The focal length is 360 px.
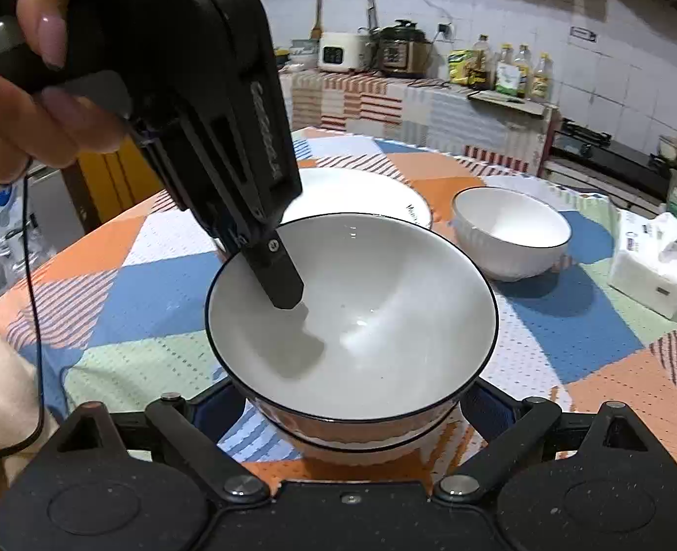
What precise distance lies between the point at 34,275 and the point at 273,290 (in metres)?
0.40

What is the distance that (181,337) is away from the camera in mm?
279

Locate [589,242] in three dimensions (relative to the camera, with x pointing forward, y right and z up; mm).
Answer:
(399, 327, 49)

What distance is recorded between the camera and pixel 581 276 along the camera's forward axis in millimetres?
340

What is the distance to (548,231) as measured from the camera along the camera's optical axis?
0.33m

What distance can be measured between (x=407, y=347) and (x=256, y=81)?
116 mm

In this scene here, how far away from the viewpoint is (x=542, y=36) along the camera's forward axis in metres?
1.19

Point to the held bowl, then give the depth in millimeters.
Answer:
(356, 310), 168 millimeters

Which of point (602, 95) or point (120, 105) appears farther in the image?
point (602, 95)

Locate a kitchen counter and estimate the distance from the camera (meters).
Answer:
(405,99), 1.305 meters

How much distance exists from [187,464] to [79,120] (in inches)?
4.19

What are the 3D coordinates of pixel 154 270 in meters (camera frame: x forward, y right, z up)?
(0.353, -0.193, 0.008)

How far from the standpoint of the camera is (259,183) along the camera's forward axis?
0.365 feet

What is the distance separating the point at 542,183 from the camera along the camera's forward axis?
0.55m

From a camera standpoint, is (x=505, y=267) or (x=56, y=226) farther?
(x=56, y=226)

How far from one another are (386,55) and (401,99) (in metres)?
0.33

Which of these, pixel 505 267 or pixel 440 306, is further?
pixel 505 267

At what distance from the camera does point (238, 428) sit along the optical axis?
0.21 meters

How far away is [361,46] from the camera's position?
150.2 cm
